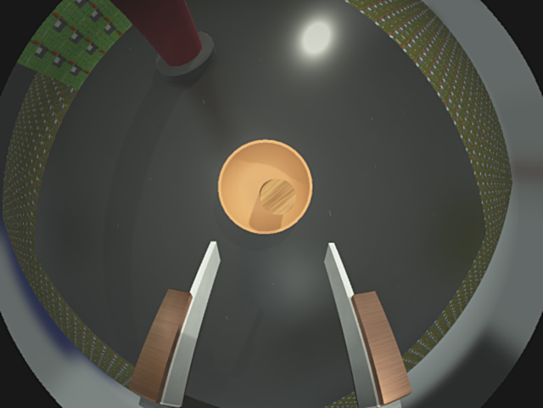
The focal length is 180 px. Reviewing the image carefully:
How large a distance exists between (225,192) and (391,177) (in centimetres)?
24.5

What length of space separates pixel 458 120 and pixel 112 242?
2.79 metres

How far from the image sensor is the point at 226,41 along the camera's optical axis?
0.626 ft

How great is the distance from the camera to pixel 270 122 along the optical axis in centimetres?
21.5

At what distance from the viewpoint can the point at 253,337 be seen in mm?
256

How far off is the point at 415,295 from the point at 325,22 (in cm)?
58.1

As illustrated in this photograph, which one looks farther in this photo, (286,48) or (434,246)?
(434,246)

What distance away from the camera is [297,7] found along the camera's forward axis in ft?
0.61

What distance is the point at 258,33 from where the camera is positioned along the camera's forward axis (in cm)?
19.3

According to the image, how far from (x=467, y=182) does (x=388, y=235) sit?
1.079ft

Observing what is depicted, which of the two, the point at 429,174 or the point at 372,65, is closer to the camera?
the point at 372,65

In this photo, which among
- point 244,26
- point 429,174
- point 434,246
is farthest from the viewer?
point 434,246

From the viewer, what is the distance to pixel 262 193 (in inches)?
7.14

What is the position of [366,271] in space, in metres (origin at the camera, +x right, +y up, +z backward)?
(0.155, -0.111, -0.256)

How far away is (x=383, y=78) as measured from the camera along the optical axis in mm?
217

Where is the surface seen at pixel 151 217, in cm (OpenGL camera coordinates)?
(-16.9, -1.9, -21.6)

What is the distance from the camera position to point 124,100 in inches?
7.37
